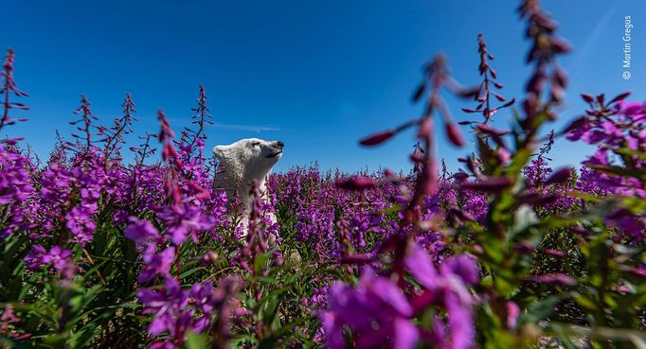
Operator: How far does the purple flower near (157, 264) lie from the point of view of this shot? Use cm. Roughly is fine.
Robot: 20
